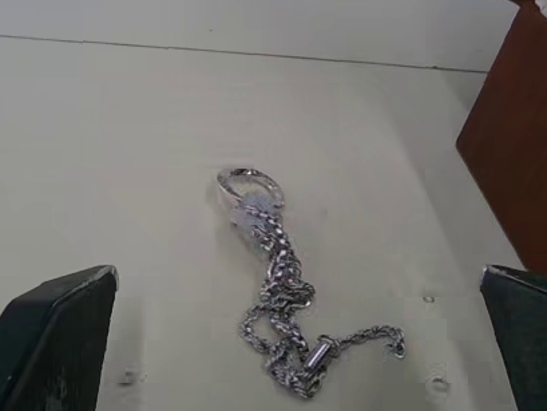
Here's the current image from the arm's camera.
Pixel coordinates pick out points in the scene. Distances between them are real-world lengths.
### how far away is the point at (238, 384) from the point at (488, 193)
0.10 metres

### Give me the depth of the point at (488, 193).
0.17 metres

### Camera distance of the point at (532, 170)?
0.15 metres

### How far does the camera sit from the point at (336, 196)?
0.16 metres

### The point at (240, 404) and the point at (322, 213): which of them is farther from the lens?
the point at (322, 213)

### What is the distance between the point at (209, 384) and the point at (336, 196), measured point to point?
0.07 metres

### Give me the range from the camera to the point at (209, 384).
0.11 metres

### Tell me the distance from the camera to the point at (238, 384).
0.11 metres

